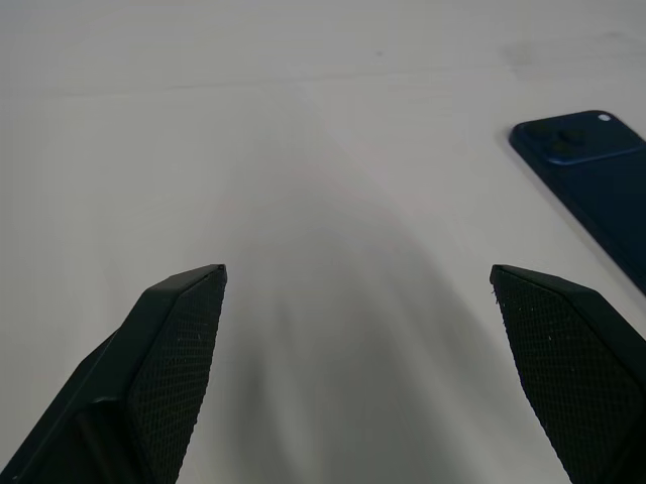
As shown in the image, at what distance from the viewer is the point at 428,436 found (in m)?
0.127

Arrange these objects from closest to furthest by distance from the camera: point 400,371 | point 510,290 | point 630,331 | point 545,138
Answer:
point 630,331
point 510,290
point 400,371
point 545,138

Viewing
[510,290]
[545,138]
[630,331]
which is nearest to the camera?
[630,331]

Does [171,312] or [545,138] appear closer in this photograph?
[171,312]

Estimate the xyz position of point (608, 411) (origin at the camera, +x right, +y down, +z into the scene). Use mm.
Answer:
(45, 26, 61)

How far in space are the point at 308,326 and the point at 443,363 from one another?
51 millimetres

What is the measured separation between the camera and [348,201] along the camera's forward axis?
0.626 ft

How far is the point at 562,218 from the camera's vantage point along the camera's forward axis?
0.626 feet

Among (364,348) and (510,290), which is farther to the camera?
(364,348)

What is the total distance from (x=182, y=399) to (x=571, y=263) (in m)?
0.172

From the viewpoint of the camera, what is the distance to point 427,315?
0.156m

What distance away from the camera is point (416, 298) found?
0.525 ft

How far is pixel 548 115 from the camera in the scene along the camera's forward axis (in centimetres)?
24.2

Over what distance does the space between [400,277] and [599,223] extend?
0.101 meters

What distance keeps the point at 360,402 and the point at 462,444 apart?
0.112 feet

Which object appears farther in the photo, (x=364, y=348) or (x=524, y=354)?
(x=364, y=348)

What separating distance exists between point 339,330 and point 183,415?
85 mm

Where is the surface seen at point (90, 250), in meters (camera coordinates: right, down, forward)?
(-0.099, 0.003, 0.169)

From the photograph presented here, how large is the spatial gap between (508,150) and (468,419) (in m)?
0.154

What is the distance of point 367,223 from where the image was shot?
0.601 ft

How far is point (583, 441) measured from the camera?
6.7cm

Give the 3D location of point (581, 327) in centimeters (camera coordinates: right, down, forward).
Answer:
(4.5, 1.4, 6.8)

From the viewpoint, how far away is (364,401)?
0.135 m
